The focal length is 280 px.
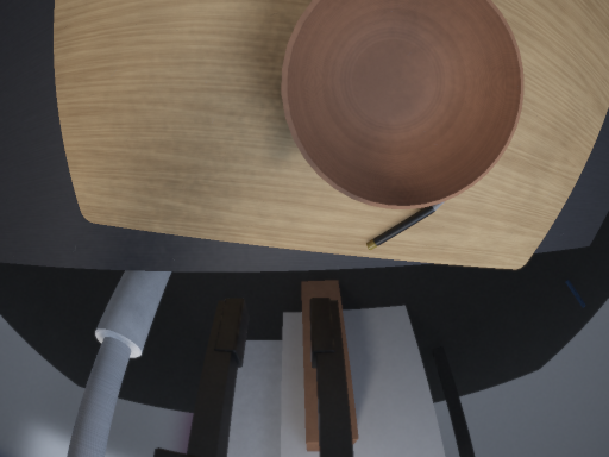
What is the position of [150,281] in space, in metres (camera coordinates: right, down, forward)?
(-0.283, 0.097, 0.458)

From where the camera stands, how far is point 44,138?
0.182m

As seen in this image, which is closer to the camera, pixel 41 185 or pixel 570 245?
pixel 41 185

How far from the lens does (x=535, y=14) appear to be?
12.7 centimetres

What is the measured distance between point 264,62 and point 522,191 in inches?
10.93

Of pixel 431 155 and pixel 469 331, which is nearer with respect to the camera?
pixel 431 155

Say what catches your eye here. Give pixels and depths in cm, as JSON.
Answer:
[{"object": "pen", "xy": [402, 226], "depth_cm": 25.0}, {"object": "bowl", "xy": [402, 96], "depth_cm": 18.1}]

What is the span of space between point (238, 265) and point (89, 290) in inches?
85.83

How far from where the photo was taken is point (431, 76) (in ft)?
0.560

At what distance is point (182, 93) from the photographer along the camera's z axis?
0.584 ft

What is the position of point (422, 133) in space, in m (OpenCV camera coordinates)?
(0.091, -0.072, 0.194)

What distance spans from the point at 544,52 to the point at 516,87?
9.6 cm

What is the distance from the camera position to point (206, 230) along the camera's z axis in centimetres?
25.6

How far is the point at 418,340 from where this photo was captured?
2.164m

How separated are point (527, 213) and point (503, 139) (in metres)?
0.163

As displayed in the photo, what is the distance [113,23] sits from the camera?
5.33 inches

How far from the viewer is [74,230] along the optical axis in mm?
251
